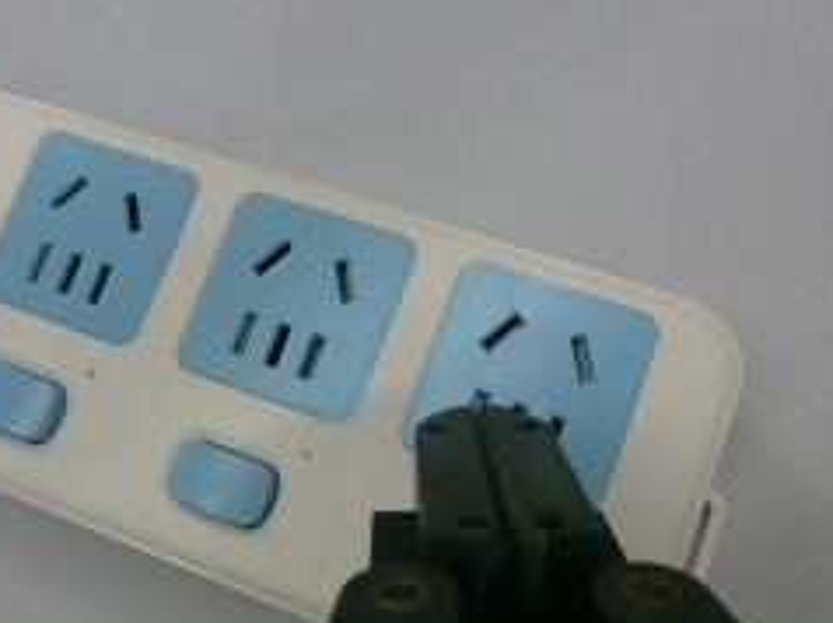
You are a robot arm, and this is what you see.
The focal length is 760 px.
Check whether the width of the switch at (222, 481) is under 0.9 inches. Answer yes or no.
yes
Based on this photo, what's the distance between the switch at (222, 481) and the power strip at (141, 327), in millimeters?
32 millimeters
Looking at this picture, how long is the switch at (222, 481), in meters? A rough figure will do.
0.02 meters
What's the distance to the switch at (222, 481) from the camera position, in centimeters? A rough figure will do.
13 centimeters
